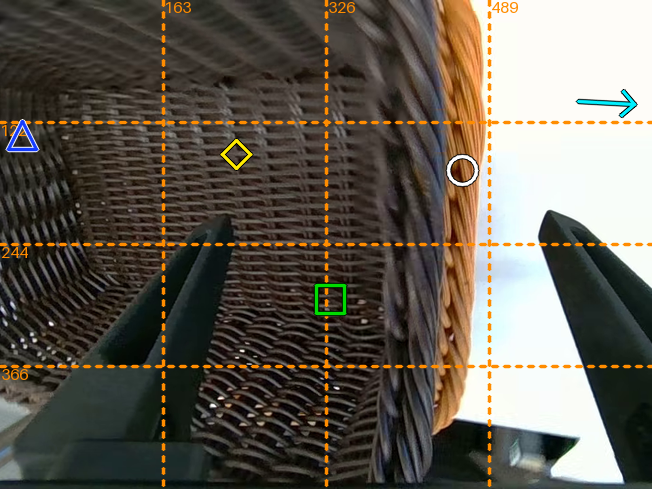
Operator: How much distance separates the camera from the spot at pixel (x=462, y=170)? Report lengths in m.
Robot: 0.184 m
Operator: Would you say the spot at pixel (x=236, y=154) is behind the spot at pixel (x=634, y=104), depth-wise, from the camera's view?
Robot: yes
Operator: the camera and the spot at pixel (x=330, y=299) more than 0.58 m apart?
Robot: no
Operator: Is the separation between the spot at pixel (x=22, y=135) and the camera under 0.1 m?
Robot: no
